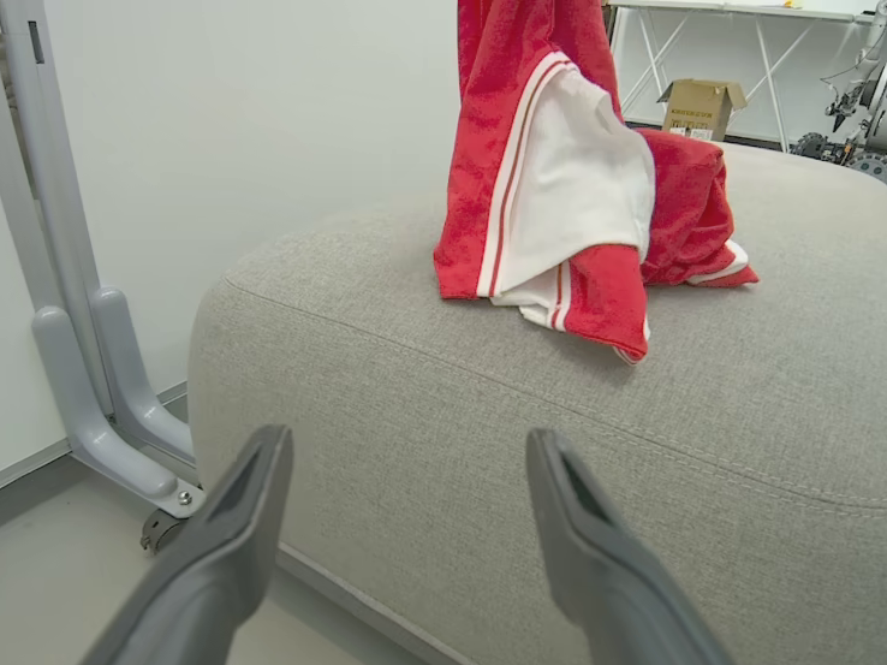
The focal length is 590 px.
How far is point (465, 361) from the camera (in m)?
0.37
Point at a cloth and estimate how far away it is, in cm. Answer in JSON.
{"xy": [579, 224], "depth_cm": 34.1}
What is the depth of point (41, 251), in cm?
59.7
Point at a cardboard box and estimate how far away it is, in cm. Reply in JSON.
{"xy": [697, 91], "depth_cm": 277.9}
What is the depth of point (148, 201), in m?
0.68
